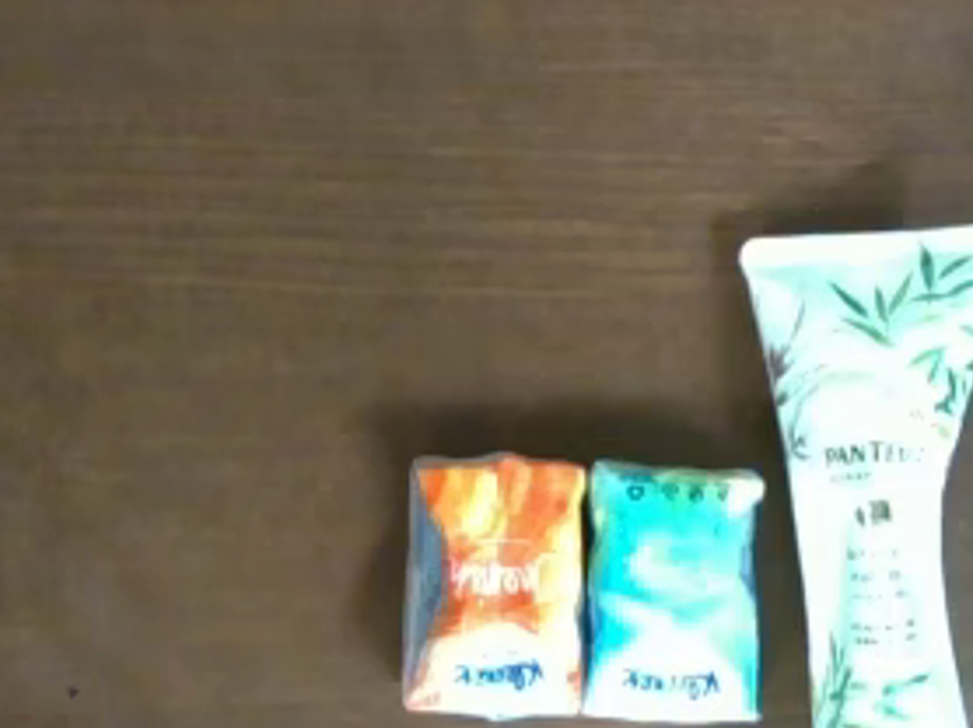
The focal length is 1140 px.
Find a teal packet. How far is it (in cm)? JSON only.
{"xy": [673, 516], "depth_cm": 32.5}
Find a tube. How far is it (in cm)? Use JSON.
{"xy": [869, 299], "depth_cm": 32.3}
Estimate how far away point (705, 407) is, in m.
0.357
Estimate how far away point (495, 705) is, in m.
0.332
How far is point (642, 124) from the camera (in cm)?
35.2
